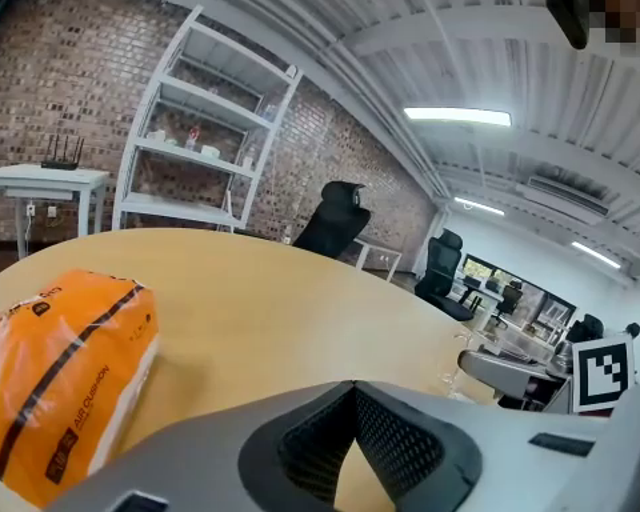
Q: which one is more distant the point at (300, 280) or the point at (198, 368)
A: The point at (300, 280)
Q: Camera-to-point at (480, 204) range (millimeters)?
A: Approx. 3695 millimeters
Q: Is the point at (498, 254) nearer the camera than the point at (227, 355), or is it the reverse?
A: The point at (227, 355)
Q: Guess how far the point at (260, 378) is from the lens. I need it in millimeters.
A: Approx. 181 millimeters
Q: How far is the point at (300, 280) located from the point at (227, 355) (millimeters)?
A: Approx. 280 millimeters
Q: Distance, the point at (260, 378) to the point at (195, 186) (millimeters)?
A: Approx. 2191 millimeters
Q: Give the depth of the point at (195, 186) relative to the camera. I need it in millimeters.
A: Approx. 1852 millimeters
